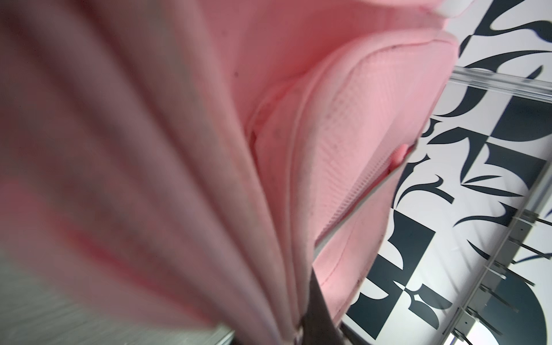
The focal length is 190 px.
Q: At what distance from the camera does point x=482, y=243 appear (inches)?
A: 23.1 in
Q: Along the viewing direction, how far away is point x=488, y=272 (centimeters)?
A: 55.6 cm
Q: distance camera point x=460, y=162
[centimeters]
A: 63.2 cm
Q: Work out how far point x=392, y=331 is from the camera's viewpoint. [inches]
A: 26.5 in
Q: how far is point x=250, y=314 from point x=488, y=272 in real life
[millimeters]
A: 815 mm
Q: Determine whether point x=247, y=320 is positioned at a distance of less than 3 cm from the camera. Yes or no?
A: no
